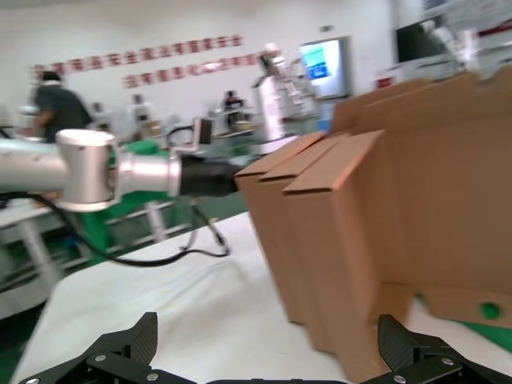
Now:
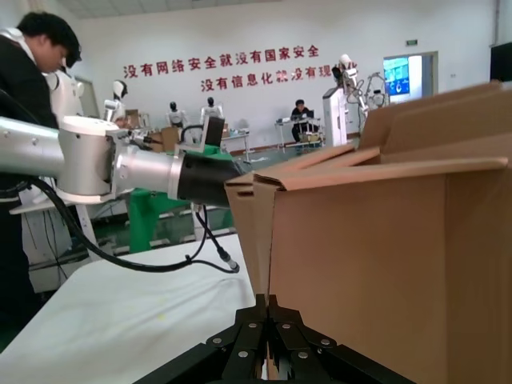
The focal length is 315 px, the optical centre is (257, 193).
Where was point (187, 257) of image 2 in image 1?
[182, 248]
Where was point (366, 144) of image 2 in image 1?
[337, 129]
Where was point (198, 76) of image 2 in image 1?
[119, 72]
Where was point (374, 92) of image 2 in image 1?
[298, 77]
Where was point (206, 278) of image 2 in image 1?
[198, 265]
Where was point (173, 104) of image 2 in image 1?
[97, 104]
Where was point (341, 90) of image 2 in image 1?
[269, 78]
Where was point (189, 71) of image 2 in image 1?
[108, 68]
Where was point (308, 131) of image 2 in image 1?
[239, 120]
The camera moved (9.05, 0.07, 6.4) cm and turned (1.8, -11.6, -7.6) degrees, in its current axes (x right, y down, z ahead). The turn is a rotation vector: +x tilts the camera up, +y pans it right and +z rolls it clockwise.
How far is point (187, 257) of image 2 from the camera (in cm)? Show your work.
Same point in image 1: (182, 248)
Lens distortion: small
Corrected for the turn = (182, 248) rotated by (-1.8, 11.6, 7.6) degrees = (240, 250)
Parallax in x = 240 - 187 = 53 px
Pixels from centre = 240 - 257 = -17 px
Depth = (focal length * move right - pixels from centre * move ahead) / parallax = (315 * 9.05 - (-17) * 6.4) / 53 = (2850.75 - (-108.8)) / 53 = 2959.55 / 53 = 55.8 cm
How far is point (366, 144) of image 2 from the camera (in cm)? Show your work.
Same point in image 1: (337, 129)
Lens distortion: small
Corrected for the turn = (337, 129) rotated by (-1.8, 11.6, 7.6) degrees = (417, 151)
Parallax in x = 417 - 366 = 51 px
Pixels from centre = 417 - 257 = 160 px
Depth = (focal length * move right - pixels from centre * move ahead) / parallax = (315 * 9.05 - 160 * 6.4) / 51 = (2850.75 - 1024) / 51 = 1826.75 / 51 = 35.8 cm
